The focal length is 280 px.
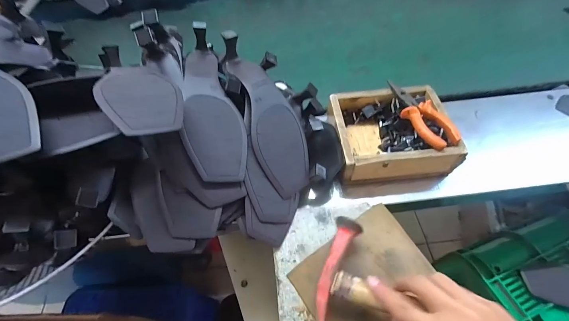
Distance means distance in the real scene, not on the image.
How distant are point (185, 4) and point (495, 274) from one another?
3.588ft

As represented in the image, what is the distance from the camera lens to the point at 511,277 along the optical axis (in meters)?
0.554

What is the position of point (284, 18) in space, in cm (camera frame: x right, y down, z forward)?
(0.1, -41.3, 80.5)

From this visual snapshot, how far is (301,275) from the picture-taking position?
13.59 inches

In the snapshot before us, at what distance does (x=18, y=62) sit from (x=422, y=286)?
0.539 m

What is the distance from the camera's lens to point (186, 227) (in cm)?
33.2

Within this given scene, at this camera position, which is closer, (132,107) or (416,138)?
(132,107)

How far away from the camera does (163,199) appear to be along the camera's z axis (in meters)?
0.341

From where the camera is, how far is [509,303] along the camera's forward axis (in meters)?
0.531

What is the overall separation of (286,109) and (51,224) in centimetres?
33.0

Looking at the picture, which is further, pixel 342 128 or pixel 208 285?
pixel 208 285

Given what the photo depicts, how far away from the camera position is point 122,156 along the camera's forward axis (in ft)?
1.190

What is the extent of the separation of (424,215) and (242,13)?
3.610 feet

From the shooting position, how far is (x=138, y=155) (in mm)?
359

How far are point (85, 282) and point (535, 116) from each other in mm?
1197

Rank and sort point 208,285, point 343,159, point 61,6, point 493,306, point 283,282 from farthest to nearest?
point 208,285 → point 61,6 → point 343,159 → point 283,282 → point 493,306

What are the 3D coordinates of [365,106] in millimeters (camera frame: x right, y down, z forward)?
(143, -96, 487)

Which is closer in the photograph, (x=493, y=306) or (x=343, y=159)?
(x=493, y=306)

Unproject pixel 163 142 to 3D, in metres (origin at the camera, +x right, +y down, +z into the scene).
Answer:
(-0.154, -0.023, 0.350)

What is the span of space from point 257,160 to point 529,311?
0.596 m

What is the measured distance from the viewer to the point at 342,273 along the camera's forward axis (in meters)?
0.310

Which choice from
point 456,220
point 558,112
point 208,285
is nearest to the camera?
point 558,112

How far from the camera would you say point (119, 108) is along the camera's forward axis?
260 mm
